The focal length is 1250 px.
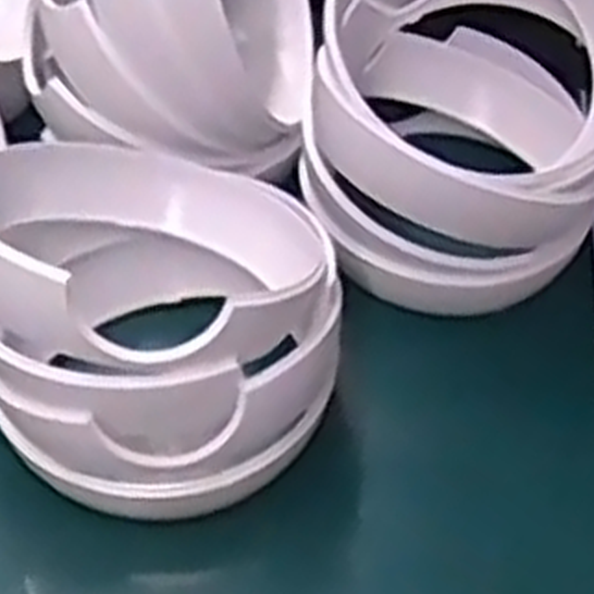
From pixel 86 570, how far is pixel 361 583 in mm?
88

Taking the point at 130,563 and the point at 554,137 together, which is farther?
the point at 554,137

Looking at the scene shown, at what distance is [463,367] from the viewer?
46.5cm

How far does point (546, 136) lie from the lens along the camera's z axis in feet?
1.66

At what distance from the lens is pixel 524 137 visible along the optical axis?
1.672 ft

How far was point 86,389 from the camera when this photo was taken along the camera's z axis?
0.37 m

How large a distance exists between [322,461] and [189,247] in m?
0.09

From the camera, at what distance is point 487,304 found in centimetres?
46.8

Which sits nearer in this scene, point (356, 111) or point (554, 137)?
point (356, 111)

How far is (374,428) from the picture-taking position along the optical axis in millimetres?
446

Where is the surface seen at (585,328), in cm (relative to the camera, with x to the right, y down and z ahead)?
(11.0, 1.2, 47.0)

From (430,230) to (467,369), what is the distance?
61 mm

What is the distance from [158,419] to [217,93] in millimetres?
131

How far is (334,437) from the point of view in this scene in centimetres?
44.0

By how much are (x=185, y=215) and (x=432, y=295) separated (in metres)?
0.10

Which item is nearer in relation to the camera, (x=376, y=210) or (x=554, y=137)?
(x=376, y=210)

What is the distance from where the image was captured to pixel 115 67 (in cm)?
44.8

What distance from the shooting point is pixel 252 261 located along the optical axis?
17.50 inches

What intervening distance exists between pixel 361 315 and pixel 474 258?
0.06 meters

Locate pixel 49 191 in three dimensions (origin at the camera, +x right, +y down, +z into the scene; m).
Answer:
(-0.083, -0.036, 0.427)

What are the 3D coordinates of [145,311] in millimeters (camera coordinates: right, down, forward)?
(-57, 5, 481)
